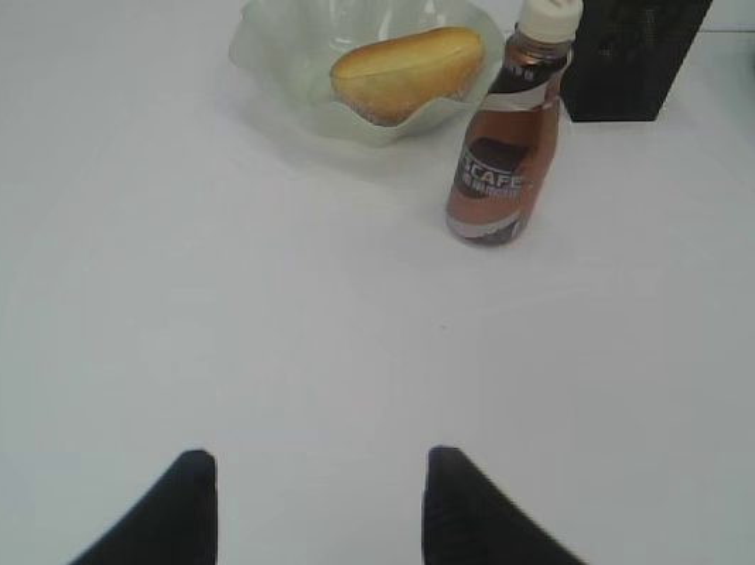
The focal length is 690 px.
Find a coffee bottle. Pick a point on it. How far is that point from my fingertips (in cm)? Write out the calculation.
Where the fingertips would meet: pixel (320, 499), depth ≈ 12.0 cm
Coffee bottle: pixel (512, 133), depth ≈ 42.0 cm
Ahead = object depth - fingertip depth = 42.0 - 12.0 = 30.0 cm
Right of the fingertips ≈ 12.1 cm
Down from the fingertips ≈ -14.1 cm
Total distance = √(ahead² + right² + down²) = √(30.0² + 12.1² + (-14.1)²) = 35.3 cm
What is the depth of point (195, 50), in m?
0.638
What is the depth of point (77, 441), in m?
0.387
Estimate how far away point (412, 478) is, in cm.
37.8
